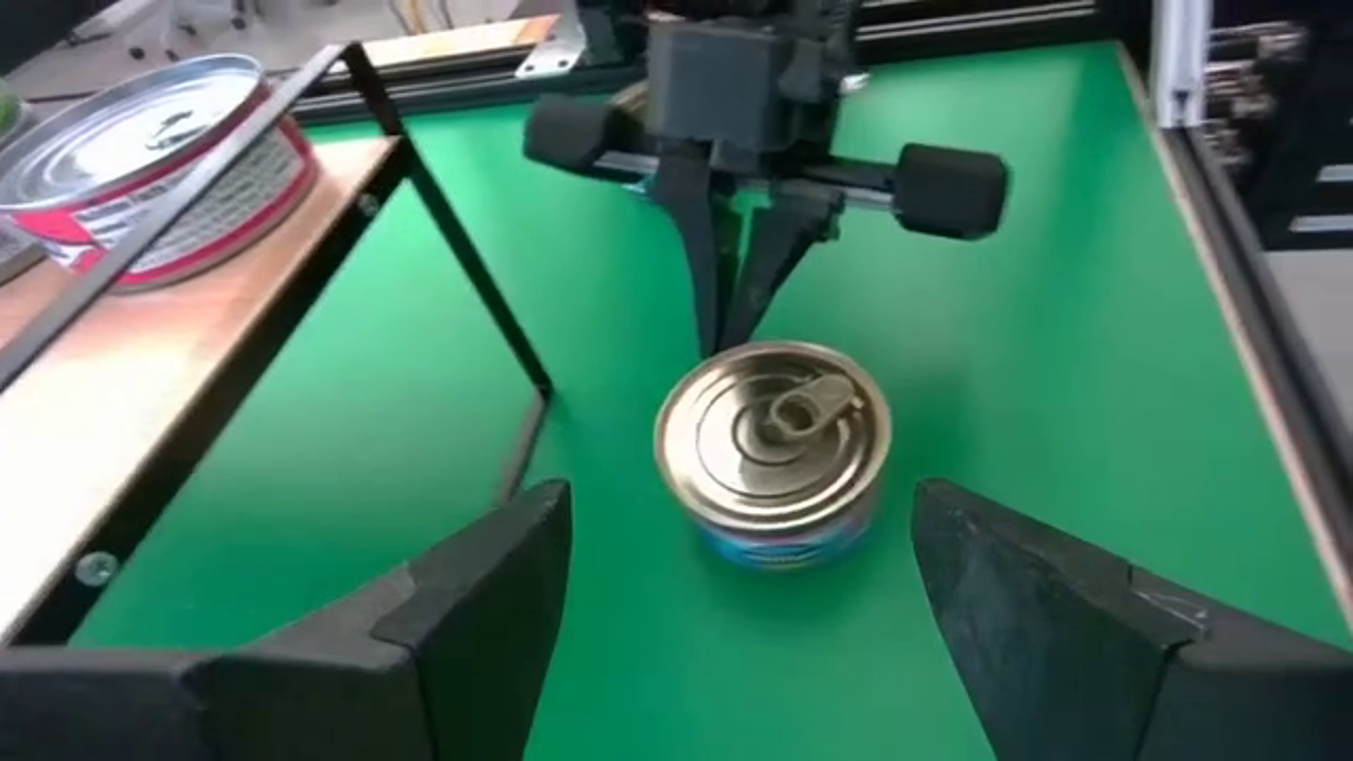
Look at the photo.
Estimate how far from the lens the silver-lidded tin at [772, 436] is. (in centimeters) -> 24.7
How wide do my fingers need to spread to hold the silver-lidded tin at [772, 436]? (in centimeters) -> 8.2
